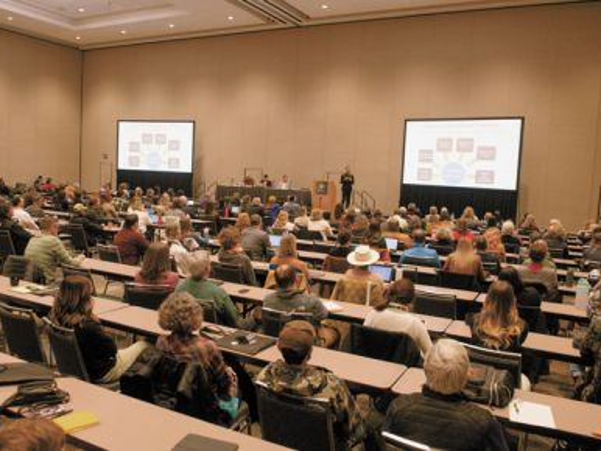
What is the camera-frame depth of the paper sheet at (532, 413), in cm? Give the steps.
Opposite edges: (508, 409), (554, 418)
True span across the view ≈ 24.7 cm
Span in pixels = √((554 − 508)² + (418 − 409)²) = 47 px
Focal length ≈ 580 px
Depth = focal length × true span / span in pixels = 580 × 24.7 / 47 = 304.8 cm
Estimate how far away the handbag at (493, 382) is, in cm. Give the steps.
Opposite edges: (468, 379), (515, 390)
True span across the view ≈ 26.4 cm
Span in pixels = √((515 − 468)² + (390 − 379)²) = 48 px
Depth = focal length × true span / span in pixels = 580 × 26.4 / 48 = 319.0 cm
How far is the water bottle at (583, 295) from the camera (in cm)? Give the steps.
Opposite edges: (584, 277), (580, 309)
True span across the view ≈ 30.6 cm
Span in pixels = √((584 − 580)² + (309 − 277)²) = 32 px
Depth = focal length × true span / span in pixels = 580 × 30.6 / 32 = 554.6 cm
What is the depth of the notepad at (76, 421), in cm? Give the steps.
Opposite edges: (53, 419), (99, 422)
True span across the view ≈ 22.1 cm
Span in pixels = √((99 − 53)² + (422 − 419)²) = 46 px
Depth = focal length × true span / span in pixels = 580 × 22.1 / 46 = 278.7 cm
